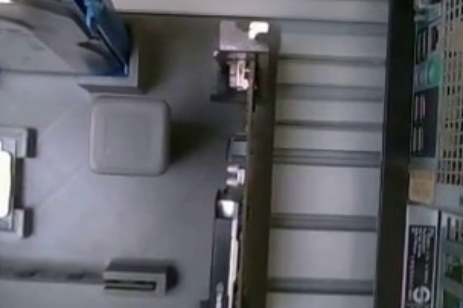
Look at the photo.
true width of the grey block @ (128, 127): 2.8 centimeters
